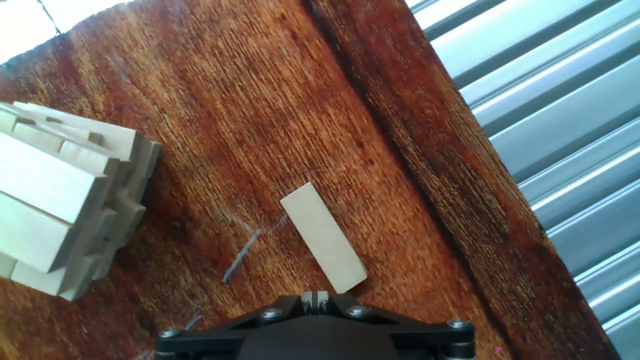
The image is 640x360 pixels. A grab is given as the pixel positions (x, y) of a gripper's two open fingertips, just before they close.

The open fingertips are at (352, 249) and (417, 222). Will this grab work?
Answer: No

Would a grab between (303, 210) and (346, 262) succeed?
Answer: No

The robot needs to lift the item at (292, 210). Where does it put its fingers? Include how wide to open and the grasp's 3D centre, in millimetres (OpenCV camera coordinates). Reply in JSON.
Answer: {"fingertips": [[295, 254], [353, 218]], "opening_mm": 47, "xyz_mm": [1, 42, 314]}

